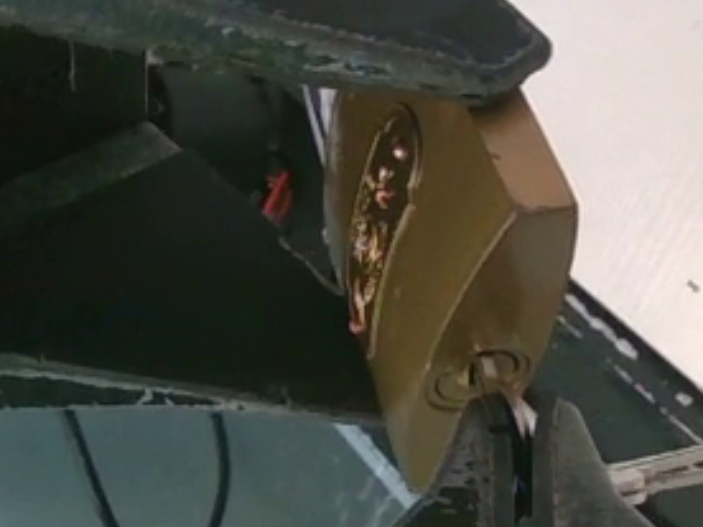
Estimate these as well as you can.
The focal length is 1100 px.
Nearer to camera: the point at column 268, row 304, or the point at column 492, row 299? Answer: the point at column 492, row 299
Report the depth value at the point at column 686, row 174. Answer: 14.3 inches
Range to the point at column 314, row 54? Answer: 5.1 inches
